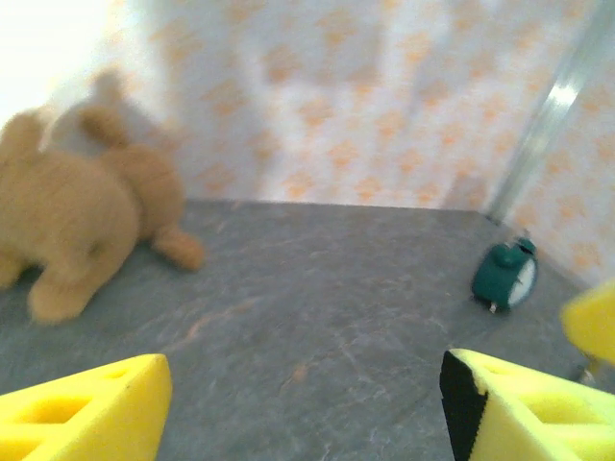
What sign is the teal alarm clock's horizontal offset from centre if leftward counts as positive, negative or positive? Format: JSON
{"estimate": "negative"}
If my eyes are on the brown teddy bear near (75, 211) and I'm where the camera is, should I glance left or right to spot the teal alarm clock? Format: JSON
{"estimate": "right"}
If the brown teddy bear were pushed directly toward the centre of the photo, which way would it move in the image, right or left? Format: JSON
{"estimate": "right"}
